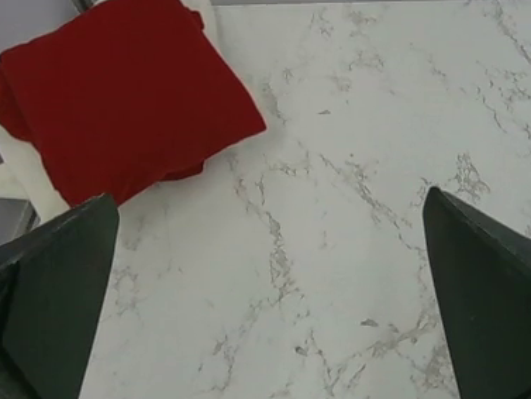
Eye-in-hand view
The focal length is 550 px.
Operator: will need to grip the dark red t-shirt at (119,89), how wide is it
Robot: Maybe 18.8 cm.
